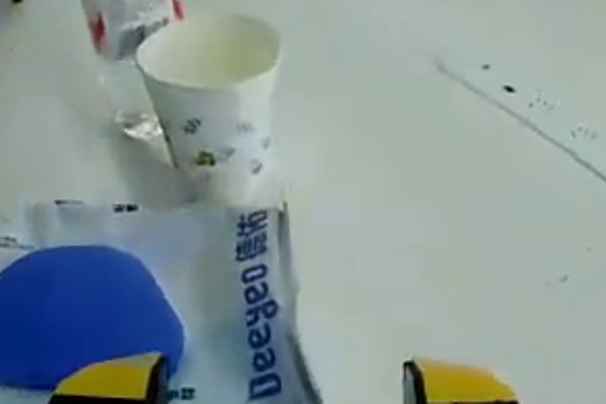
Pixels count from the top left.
Compute the norm of the vector from the long white power strip at pixel (532, 105) to the paper cup at pixel (211, 63).
Answer:
246 millimetres
If I'm looking through this camera, how far away is the paper cup?
Answer:
227 millimetres
21 millimetres wide hole, the paper cup pass or not
Answer:
no
